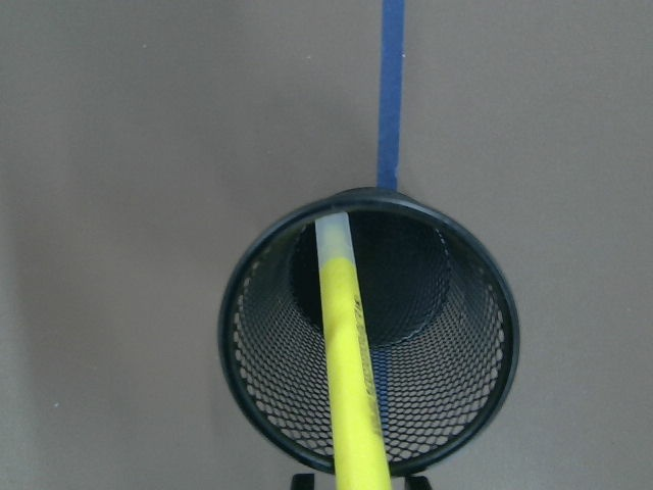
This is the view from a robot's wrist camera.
1. Need the closer of the spot at pixel (x=377, y=442) and the spot at pixel (x=206, y=348) to the camera.
the spot at pixel (x=377, y=442)
2. Work out which of the spot at pixel (x=620, y=309) and the spot at pixel (x=240, y=332) is closer to the camera.
the spot at pixel (x=240, y=332)
3. how far is it the spot at pixel (x=620, y=309) to the spot at pixel (x=377, y=442)
15.5 cm
